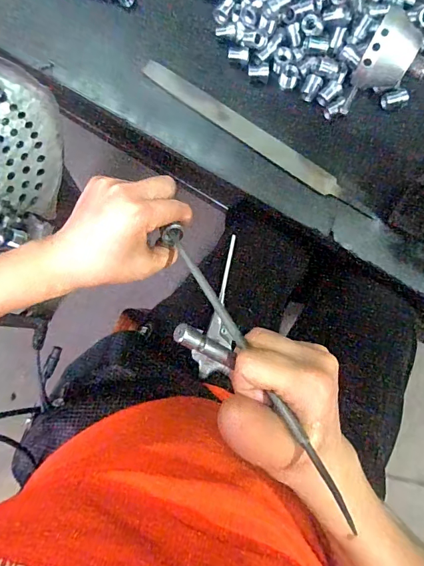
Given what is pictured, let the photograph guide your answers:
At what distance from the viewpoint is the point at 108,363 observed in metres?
0.469

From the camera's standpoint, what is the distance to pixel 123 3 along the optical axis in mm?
444

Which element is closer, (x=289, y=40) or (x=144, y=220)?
(x=144, y=220)

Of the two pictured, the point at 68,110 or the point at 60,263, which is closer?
the point at 60,263

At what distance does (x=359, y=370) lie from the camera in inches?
18.64

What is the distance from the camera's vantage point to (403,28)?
24.9cm

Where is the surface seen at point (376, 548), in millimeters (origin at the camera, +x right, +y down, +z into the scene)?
(112, 177, 287)

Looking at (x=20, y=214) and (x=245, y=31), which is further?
(x=20, y=214)

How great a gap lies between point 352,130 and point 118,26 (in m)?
0.295

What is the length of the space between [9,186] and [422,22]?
51.5cm

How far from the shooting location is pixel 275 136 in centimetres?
44.3

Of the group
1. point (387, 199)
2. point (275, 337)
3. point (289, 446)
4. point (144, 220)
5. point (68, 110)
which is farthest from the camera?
point (68, 110)

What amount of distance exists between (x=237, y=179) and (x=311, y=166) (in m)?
0.081

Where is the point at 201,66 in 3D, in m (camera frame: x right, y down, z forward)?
(-0.012, -0.248, 0.437)

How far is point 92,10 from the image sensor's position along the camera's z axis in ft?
1.457

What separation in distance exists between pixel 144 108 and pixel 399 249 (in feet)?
1.039

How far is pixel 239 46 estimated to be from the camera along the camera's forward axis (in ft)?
1.399

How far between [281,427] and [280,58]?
0.385 meters

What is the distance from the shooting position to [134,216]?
28.6cm

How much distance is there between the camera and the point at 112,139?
1.485 feet

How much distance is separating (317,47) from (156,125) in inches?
7.74

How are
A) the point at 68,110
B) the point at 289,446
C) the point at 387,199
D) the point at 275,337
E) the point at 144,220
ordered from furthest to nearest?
the point at 68,110
the point at 387,199
the point at 144,220
the point at 275,337
the point at 289,446

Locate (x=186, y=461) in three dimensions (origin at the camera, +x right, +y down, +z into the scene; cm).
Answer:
(-1.9, 13.8, 33.1)
